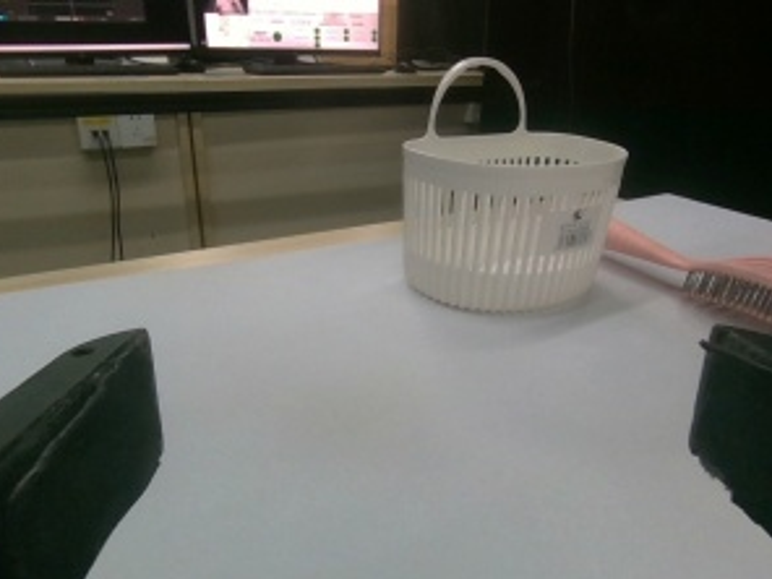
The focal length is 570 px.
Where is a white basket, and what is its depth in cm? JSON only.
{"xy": [507, 194], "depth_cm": 33.8}
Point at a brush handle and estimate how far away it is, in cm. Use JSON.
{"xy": [627, 241], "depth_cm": 44.8}
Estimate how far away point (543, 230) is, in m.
0.352
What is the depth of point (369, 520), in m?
0.218
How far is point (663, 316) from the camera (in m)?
0.384
